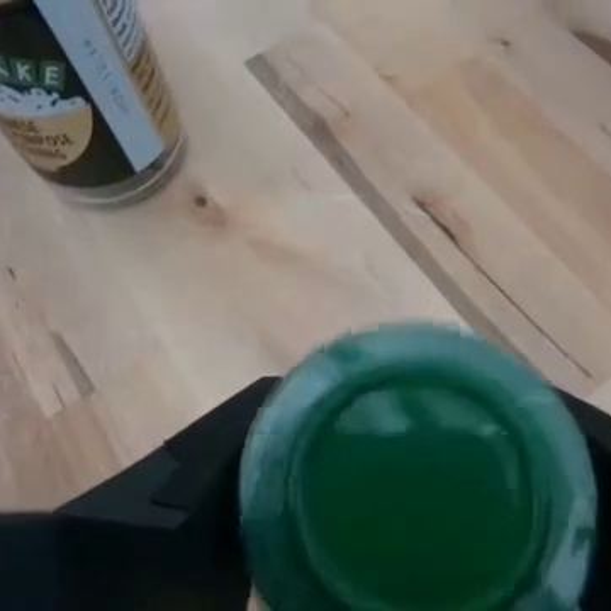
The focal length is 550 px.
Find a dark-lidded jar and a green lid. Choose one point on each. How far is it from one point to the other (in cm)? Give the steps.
Dark-lidded jar: pixel (55, 61), depth ≈ 15.1 cm
Green lid: pixel (416, 491), depth ≈ 6.6 cm
Offset across the image ≈ 12.8 cm
Depth offset = 15.1 - 6.6 = 8.5 cm
Total distance = sqrt(offset across the image^2 + depth offset^2) = sqrt(12.8^2 + 8.5^2) = 15.4 cm
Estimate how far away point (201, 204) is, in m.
0.215
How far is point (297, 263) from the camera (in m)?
0.204
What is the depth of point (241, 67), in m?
0.244
